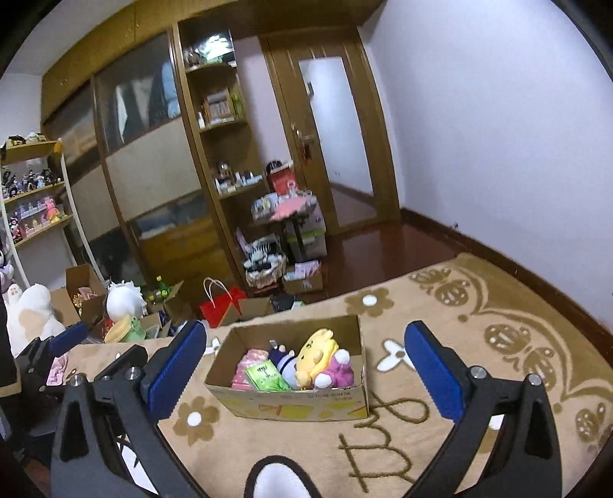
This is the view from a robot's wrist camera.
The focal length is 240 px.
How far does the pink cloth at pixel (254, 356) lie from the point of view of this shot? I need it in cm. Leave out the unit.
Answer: 41.5
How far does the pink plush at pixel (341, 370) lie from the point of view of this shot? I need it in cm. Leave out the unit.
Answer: 27.6
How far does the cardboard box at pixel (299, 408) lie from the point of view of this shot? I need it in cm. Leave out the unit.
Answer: 28.7
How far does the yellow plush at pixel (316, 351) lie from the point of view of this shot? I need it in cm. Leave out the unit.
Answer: 31.8
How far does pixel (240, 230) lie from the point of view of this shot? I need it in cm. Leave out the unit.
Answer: 163.1
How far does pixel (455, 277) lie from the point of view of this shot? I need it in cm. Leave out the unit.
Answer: 52.6
